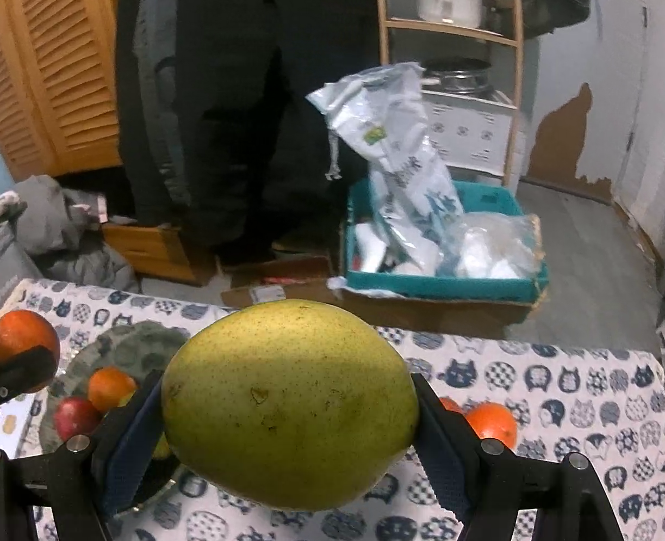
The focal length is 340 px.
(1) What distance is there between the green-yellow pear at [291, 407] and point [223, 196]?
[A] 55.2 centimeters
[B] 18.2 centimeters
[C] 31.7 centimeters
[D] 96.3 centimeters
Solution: [A] 55.2 centimeters
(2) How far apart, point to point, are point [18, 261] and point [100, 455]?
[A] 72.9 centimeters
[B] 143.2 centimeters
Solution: [A] 72.9 centimeters
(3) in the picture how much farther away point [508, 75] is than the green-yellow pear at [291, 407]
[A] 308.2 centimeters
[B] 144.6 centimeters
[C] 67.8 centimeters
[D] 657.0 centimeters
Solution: [C] 67.8 centimeters
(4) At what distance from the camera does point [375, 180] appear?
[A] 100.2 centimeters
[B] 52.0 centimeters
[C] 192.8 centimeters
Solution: [B] 52.0 centimeters
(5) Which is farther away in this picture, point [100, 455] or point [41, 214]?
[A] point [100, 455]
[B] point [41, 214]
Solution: [B] point [41, 214]
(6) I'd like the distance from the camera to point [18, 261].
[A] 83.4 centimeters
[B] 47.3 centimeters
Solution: [B] 47.3 centimeters
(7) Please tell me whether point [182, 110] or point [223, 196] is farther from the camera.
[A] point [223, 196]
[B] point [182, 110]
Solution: [A] point [223, 196]
